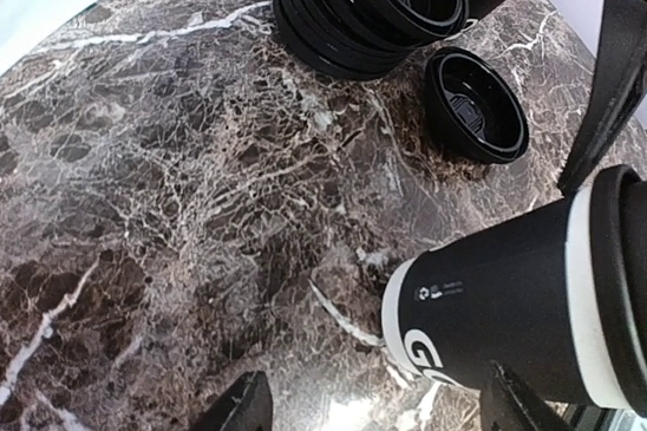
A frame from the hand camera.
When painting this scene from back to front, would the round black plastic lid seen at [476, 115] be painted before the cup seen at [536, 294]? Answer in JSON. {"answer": "yes"}
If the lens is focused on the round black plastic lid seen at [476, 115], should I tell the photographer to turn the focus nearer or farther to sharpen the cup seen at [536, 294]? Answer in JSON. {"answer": "nearer"}
